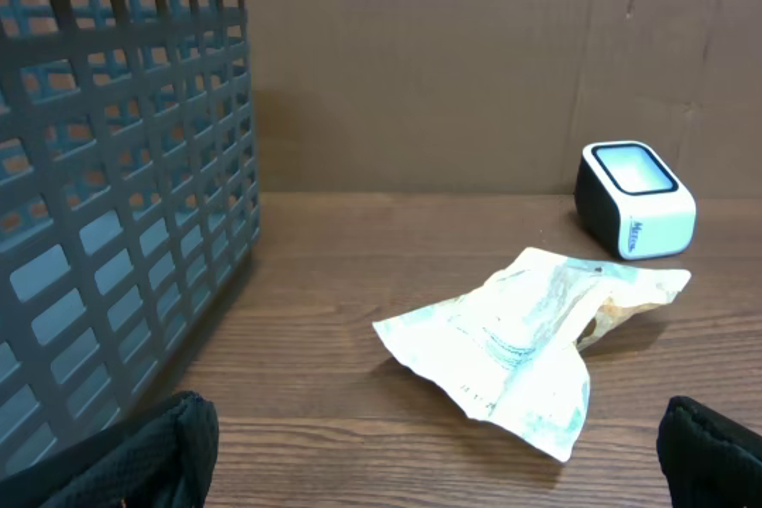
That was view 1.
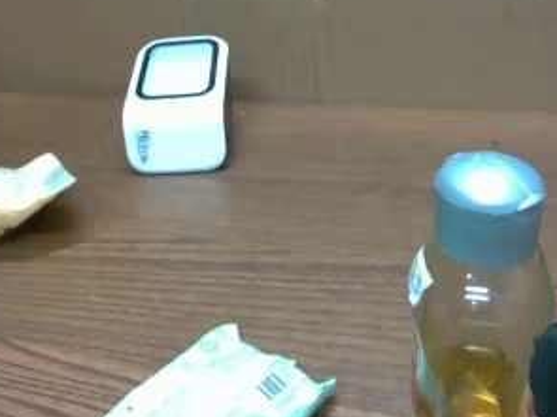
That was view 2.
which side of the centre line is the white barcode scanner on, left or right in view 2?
left
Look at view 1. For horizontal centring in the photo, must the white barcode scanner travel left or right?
left
